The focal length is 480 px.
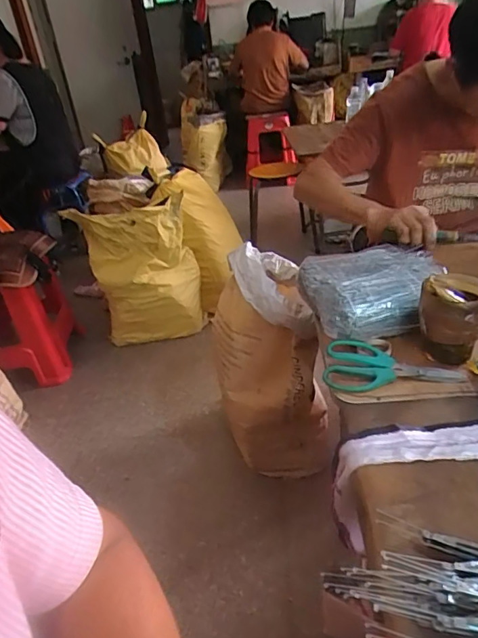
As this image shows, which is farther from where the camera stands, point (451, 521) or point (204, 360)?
point (204, 360)

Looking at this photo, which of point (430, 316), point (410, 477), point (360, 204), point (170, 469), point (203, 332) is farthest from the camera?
point (203, 332)

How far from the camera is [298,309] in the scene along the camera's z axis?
3.536ft

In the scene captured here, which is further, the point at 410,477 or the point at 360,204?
the point at 360,204

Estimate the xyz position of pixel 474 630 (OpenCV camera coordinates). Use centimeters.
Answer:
(17.6, 23.4, 35.6)

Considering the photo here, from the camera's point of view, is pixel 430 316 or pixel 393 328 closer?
pixel 430 316

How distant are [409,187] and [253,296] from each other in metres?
0.474

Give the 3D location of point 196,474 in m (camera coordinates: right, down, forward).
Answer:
(-0.125, 0.457, 1.400)

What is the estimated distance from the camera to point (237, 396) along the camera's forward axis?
1248 mm

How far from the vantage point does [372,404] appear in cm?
62.4

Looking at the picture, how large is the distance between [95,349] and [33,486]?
1844 mm

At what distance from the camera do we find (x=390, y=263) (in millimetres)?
818

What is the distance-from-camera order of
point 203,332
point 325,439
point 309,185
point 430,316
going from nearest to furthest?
point 430,316 < point 309,185 < point 325,439 < point 203,332

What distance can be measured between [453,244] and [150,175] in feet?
3.814

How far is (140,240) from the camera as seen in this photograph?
1682mm

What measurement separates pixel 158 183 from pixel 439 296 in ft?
4.581

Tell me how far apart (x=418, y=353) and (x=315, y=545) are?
26.02 inches

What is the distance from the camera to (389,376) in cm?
66.0

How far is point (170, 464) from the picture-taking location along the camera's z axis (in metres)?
1.447

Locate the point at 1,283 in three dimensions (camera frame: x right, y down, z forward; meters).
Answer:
(-0.783, -0.117, 1.570)

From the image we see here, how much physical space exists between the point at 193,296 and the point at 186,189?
42.2 cm

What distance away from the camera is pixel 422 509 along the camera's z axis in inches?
18.93

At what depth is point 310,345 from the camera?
109.6 cm
